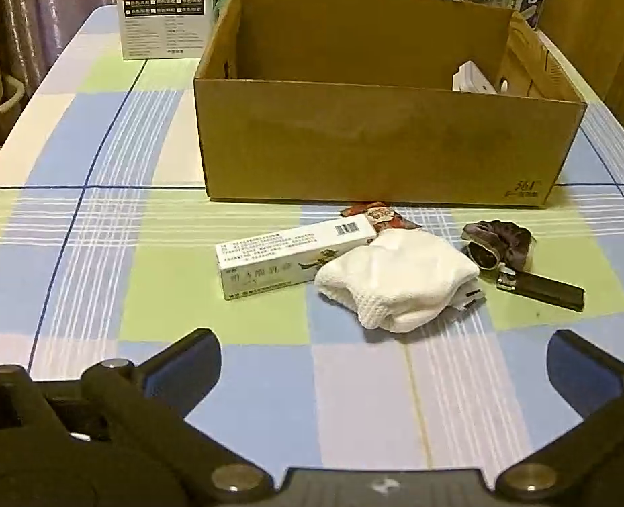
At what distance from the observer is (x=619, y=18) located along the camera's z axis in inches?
31.72

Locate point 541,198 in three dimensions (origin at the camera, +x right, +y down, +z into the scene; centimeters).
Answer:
(23.3, -5.4, 47.1)

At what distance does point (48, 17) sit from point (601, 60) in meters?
1.706

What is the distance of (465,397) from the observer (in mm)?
346

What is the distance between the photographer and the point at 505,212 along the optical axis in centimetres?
47.5

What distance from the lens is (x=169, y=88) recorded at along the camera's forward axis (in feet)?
1.945

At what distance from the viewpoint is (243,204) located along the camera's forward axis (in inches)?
18.52

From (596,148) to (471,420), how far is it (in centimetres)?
42.1

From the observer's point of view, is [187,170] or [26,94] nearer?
[187,170]

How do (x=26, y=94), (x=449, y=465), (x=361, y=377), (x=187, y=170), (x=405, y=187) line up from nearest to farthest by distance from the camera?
(x=449, y=465)
(x=361, y=377)
(x=405, y=187)
(x=187, y=170)
(x=26, y=94)

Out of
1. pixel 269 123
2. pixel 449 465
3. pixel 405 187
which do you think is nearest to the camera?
pixel 449 465

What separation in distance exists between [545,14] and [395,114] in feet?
2.116

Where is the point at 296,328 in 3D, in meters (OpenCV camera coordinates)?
(-0.013, 0.058, 0.384)

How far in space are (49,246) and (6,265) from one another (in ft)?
0.157

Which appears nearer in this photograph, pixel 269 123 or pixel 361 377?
pixel 361 377

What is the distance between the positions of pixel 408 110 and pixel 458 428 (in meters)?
0.249

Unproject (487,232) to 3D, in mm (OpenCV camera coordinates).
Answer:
(148, -17, 405)

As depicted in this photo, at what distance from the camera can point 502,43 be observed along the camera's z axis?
547 millimetres

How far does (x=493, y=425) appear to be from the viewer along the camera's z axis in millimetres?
329

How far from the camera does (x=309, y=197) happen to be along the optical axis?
0.467m

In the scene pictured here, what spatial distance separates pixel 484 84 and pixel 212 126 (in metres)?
0.343

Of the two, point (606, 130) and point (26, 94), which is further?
point (26, 94)

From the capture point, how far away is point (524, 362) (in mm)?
364
